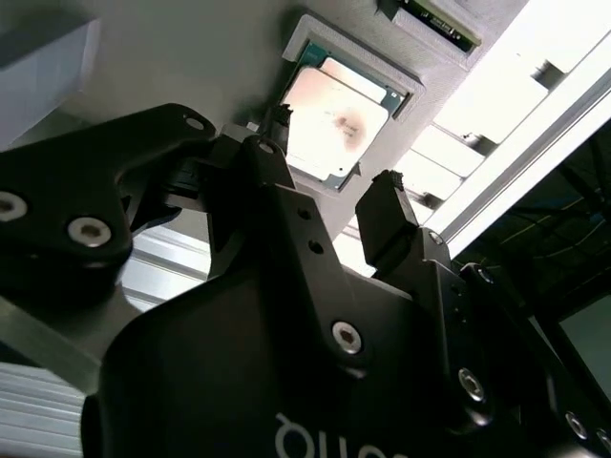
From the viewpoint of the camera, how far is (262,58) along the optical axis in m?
0.155

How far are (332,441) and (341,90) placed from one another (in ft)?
0.416

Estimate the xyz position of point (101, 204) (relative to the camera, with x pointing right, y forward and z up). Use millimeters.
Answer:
(-38, 70, 4)

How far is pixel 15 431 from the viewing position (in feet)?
1.345

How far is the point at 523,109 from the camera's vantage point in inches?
7.04

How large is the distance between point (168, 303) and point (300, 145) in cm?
11.1

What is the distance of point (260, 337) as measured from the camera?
0.070 m

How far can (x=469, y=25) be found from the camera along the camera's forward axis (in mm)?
126

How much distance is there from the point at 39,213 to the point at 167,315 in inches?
1.07

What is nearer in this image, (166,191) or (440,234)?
(166,191)

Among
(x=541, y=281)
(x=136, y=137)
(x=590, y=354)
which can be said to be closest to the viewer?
(x=136, y=137)

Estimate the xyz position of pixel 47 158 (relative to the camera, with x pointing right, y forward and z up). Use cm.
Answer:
(-5.0, 7.2, 1.3)

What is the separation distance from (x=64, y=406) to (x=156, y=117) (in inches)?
15.65

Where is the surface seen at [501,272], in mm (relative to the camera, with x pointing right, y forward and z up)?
(736, 1398, -167)

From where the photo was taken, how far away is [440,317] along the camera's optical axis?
89 mm

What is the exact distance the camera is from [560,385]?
0.298 ft

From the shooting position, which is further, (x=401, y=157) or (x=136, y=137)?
(x=401, y=157)

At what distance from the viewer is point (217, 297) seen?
0.236 ft

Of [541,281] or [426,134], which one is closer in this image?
[426,134]

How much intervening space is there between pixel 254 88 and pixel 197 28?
0.032 metres

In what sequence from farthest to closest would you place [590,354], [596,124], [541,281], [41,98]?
[541,281] > [590,354] > [596,124] > [41,98]

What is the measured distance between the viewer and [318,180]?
7.11 inches
